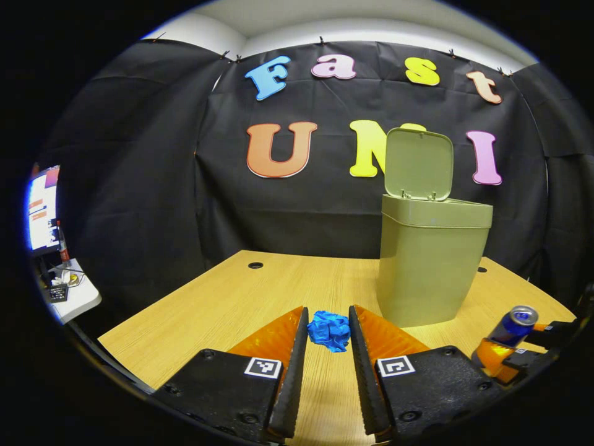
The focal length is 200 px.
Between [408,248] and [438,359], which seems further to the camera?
[408,248]

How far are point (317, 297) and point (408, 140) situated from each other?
1.535ft

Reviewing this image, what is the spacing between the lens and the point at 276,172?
76.1cm

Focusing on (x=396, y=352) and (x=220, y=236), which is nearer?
(x=396, y=352)

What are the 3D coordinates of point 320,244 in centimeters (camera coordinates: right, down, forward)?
(9.3, 9.6, 77.0)

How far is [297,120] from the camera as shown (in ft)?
2.398

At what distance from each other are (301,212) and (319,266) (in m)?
0.252

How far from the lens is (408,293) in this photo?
267 millimetres

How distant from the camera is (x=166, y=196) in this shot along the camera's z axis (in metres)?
0.663

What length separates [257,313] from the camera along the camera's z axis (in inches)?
14.65

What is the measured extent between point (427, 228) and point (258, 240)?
2.181ft

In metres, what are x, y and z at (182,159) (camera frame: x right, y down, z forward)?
(-0.509, -0.307, 0.714)

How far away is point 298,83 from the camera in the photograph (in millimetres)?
708

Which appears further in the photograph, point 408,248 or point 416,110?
point 416,110

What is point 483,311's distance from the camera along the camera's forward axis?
0.250m

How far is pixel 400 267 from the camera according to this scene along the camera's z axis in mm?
269

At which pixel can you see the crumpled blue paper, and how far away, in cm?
[330, 331], 10.9 cm

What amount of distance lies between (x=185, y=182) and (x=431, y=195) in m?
0.885
